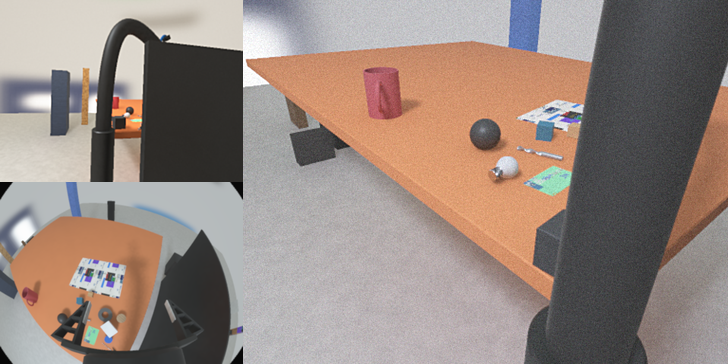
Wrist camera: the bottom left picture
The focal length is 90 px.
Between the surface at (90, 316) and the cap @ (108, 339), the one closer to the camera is the cap @ (108, 339).
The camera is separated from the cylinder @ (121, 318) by 356 millimeters.
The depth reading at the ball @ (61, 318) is 298 millimeters.
